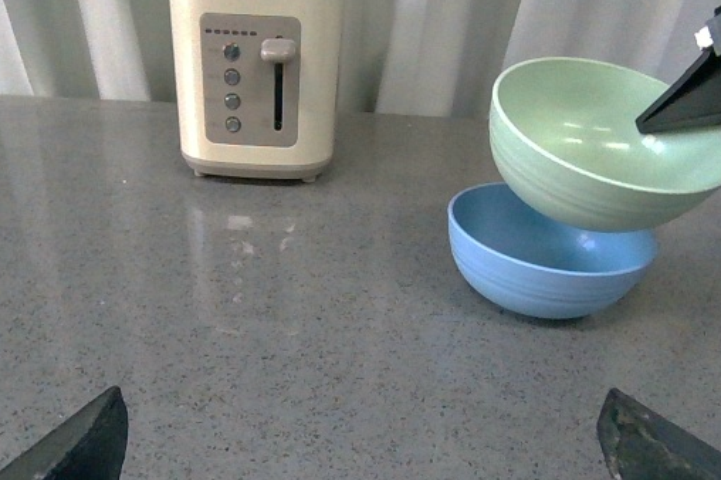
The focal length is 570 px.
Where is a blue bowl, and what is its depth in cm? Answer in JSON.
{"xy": [549, 252], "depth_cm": 43.3}
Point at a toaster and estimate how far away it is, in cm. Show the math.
Pixel: (256, 22)
Endpoints: (175, 64), (337, 72)
Size in the image = sqrt((337 - 175)^2 + (72 - 64)^2) = 162 px
True size ≈ 14.3 cm
Distance from the camera = focal length * true size / size in the image = 570 * 14.3 / 162 = 50.3 cm
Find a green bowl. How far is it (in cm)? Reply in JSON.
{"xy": [562, 102], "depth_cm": 40.2}
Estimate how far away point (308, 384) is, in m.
0.323
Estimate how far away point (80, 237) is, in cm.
45.8
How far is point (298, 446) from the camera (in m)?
0.284
